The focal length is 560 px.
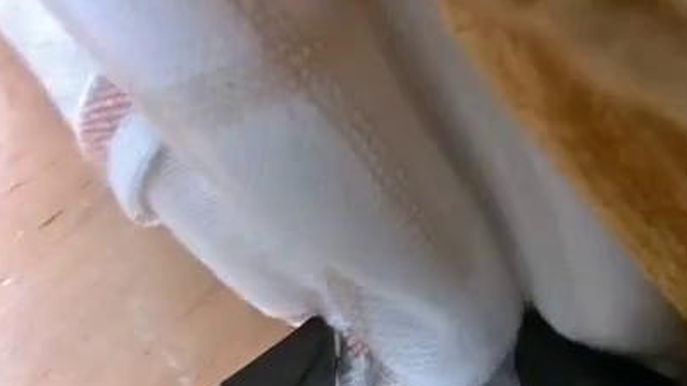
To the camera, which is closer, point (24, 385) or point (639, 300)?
point (639, 300)

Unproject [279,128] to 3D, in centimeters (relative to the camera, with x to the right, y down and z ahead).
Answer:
(-1.0, -1.0, 8.7)

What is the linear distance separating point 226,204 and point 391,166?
0.097 feet

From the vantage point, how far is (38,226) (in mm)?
110

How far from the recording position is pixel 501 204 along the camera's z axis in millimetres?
85

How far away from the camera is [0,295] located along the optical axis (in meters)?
0.105

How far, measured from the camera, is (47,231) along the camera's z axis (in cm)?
11.1

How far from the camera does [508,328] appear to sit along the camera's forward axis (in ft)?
0.298

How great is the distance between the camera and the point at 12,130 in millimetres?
112

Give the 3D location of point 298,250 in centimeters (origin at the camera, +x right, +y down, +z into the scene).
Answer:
(-0.7, 1.0, 9.3)

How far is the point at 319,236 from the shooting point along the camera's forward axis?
0.090 metres

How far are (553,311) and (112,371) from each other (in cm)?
8.5

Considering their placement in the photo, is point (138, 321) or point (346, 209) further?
point (138, 321)

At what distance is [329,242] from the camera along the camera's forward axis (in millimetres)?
90

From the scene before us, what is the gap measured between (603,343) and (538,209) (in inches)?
0.89

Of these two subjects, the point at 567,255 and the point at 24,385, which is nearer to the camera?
the point at 567,255

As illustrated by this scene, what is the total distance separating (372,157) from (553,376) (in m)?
0.044

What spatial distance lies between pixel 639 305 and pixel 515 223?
2.1 cm

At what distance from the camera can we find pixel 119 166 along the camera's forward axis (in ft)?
0.333

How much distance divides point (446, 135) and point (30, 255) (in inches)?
3.25

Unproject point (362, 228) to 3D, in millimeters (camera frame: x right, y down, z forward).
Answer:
(3, 6, 88)
